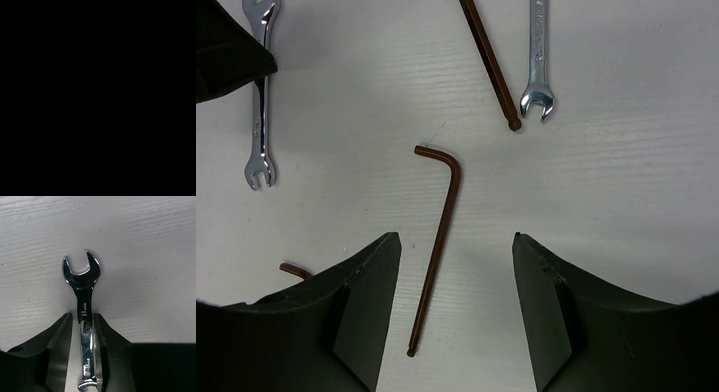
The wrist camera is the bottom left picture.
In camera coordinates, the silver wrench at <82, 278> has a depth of 0.128 m.
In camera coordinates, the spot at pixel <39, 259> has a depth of 0.121 m.
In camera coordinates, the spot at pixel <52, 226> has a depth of 0.114 m.
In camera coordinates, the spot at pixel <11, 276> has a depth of 0.125 m.
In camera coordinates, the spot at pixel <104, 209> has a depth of 0.112 m.
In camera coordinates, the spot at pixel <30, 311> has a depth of 0.138 m.
